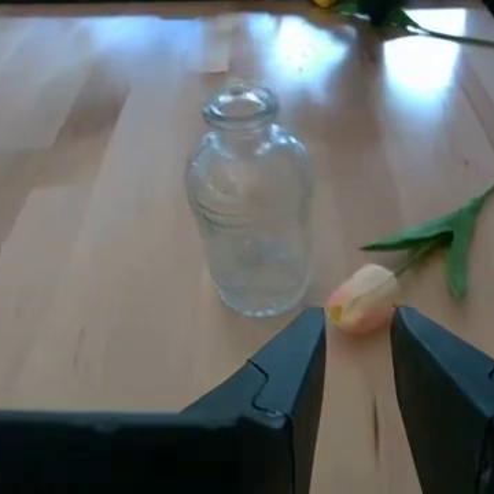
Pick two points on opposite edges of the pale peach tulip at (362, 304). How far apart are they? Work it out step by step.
Real span ≈ 4.8 cm
Edge pixels: (339, 328), (394, 273)
Span in the image = √((394 − 339)² + (328 − 273)²) = 78 px
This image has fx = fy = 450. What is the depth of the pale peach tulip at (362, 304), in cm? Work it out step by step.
Depth = focal length × real span ÷ span in the image = 450 × 4.8 ÷ 78 = 27.7 cm
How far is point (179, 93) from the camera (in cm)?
45.9
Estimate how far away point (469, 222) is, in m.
0.336
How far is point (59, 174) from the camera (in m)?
0.375
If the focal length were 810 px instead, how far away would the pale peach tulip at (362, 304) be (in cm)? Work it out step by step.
Depth = focal length × real span ÷ span in the image = 810 × 4.8 ÷ 78 = 49.8 cm
